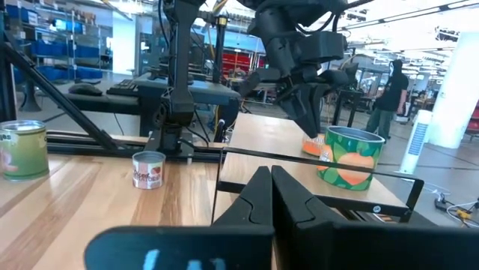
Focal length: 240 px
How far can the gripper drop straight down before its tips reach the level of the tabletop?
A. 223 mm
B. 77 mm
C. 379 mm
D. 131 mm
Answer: A. 223 mm
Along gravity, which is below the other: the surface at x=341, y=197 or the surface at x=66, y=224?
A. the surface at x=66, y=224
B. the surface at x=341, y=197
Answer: A. the surface at x=66, y=224
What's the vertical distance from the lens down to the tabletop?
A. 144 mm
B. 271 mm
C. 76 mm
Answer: B. 271 mm
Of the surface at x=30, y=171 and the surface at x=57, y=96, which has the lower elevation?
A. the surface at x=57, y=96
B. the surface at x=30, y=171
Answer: B. the surface at x=30, y=171
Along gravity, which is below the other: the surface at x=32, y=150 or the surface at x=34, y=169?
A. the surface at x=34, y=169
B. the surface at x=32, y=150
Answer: A. the surface at x=34, y=169
